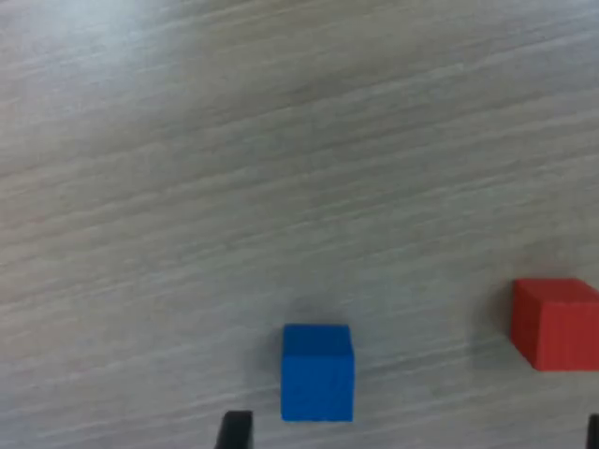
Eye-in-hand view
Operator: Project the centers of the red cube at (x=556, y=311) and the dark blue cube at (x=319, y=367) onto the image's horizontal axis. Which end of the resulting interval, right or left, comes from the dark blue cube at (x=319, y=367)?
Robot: left
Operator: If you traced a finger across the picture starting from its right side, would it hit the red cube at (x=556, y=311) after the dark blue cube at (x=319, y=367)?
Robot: no
